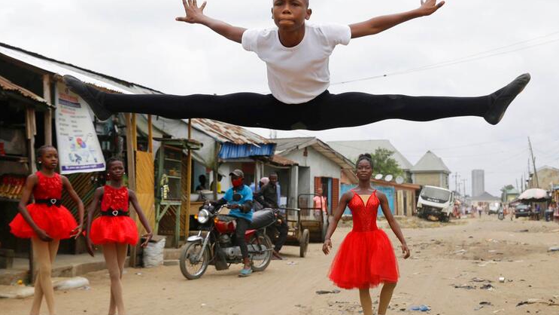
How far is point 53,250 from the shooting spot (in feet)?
22.6

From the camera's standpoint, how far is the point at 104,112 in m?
4.10

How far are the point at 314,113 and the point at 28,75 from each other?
28.9 ft

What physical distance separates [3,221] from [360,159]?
24.4 feet

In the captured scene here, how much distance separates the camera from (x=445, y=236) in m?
24.9

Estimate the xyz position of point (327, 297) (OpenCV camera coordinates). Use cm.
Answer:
(70, 202, 903)

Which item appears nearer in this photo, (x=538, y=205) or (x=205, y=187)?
(x=205, y=187)

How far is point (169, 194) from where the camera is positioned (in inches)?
595

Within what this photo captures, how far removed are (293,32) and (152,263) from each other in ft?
33.3

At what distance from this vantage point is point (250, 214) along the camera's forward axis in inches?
456

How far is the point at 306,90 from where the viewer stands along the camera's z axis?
141 inches

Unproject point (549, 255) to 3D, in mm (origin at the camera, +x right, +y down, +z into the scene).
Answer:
(7038, 2558, 16128)

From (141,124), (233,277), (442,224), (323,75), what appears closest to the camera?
(323,75)

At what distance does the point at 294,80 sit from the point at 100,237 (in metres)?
4.18

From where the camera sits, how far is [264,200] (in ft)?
45.2

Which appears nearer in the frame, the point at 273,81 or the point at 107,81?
the point at 273,81

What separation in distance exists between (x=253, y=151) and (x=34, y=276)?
10085 mm

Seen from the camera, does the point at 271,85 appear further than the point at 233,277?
No

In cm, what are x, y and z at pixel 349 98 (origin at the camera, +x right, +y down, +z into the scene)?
(41, -35, 369)

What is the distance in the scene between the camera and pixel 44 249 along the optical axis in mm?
6733

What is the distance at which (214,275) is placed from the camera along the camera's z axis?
11.6 metres

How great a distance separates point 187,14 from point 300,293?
20.5ft

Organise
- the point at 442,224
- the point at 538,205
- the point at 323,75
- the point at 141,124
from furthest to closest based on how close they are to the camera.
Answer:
the point at 538,205 → the point at 442,224 → the point at 141,124 → the point at 323,75
